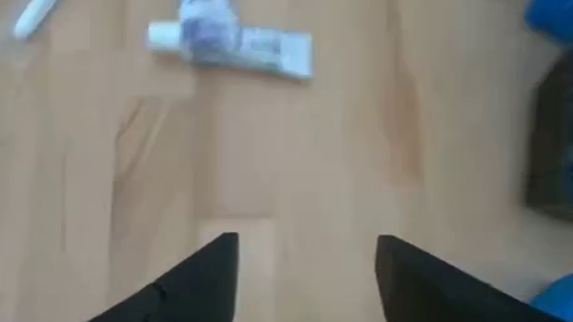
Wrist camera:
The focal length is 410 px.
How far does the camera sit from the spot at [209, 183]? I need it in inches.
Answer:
9.4 inches
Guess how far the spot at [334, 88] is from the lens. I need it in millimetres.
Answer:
267 millimetres
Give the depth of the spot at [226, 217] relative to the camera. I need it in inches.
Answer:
9.2 inches
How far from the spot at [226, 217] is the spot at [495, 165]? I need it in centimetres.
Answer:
17.0 centimetres
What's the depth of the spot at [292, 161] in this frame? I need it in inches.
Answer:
9.8 inches
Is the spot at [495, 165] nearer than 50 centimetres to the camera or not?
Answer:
Yep
